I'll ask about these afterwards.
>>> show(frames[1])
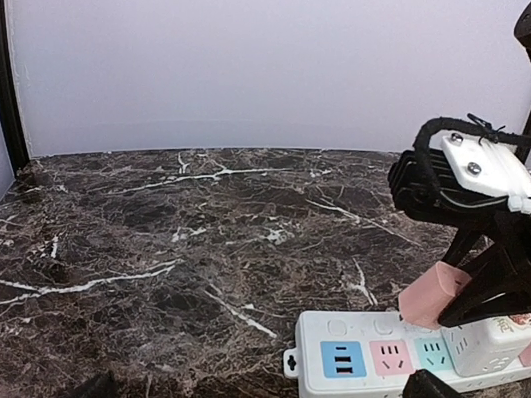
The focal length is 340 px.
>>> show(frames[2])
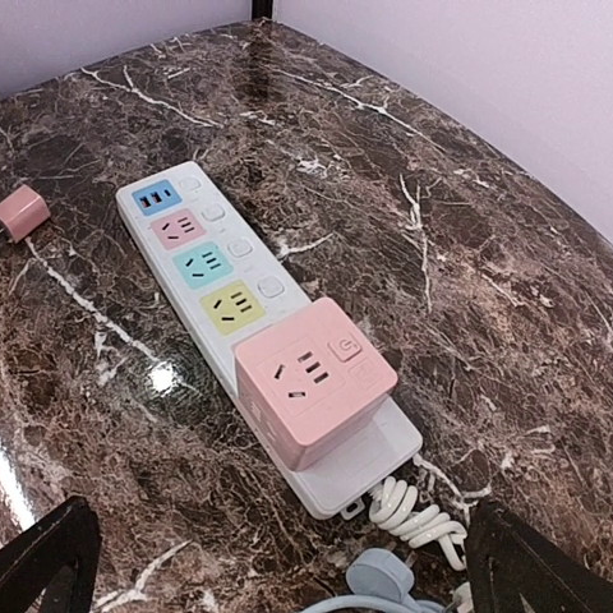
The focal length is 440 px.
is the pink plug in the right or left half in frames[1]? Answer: Right
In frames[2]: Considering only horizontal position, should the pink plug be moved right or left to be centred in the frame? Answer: Right
